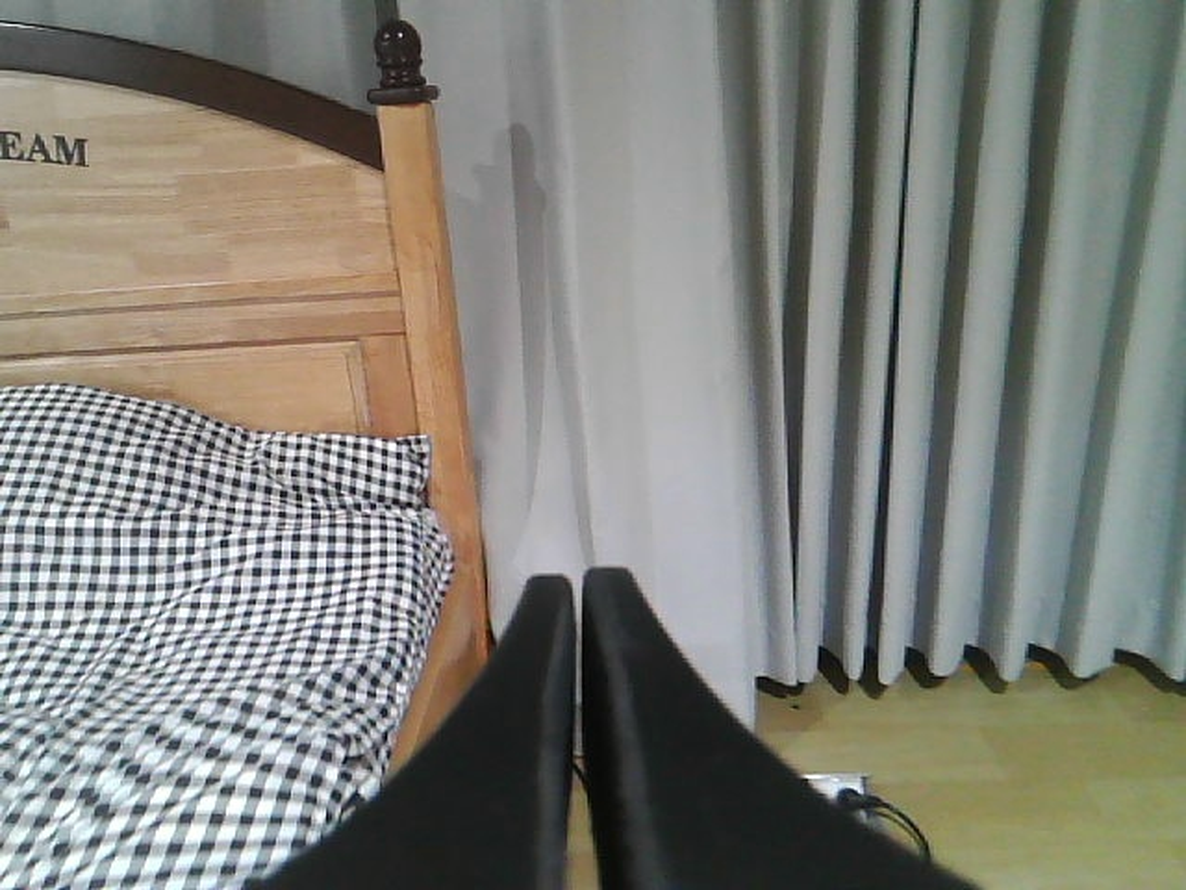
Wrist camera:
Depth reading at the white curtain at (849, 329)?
~57.1 in
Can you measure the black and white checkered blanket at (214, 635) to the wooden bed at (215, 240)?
~20.8 in
